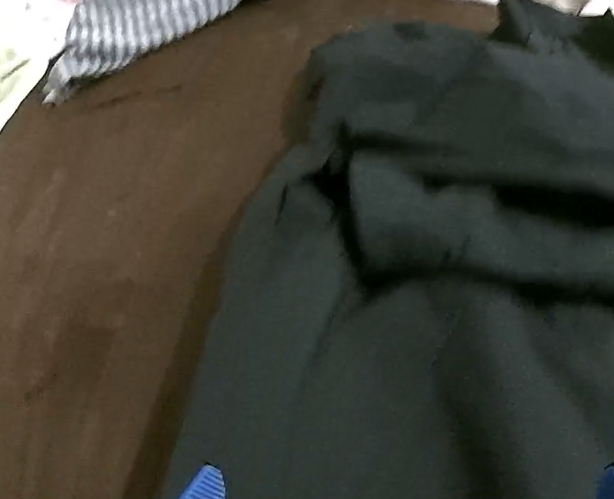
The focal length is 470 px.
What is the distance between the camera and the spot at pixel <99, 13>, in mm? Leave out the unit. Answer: 578
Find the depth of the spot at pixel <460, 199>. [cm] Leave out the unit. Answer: 27.1
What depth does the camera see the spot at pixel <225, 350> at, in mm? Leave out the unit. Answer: 214
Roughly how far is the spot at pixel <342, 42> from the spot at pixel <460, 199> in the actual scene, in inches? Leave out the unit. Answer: 9.8
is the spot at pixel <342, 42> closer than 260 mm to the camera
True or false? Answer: false
